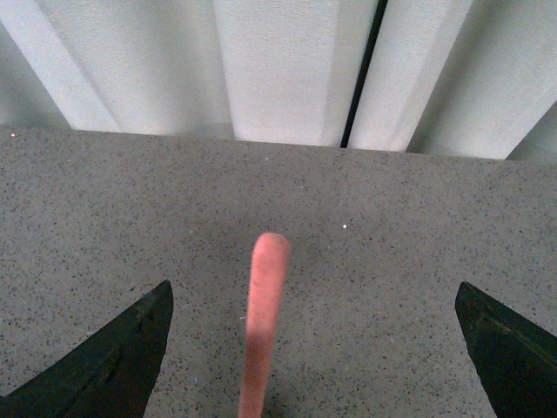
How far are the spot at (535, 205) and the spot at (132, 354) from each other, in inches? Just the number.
15.0

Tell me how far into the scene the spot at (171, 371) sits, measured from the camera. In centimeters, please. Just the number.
24.9

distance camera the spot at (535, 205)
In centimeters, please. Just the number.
33.2

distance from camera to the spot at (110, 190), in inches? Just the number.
13.2

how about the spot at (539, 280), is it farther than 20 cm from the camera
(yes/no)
Yes.

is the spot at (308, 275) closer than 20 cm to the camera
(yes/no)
No.

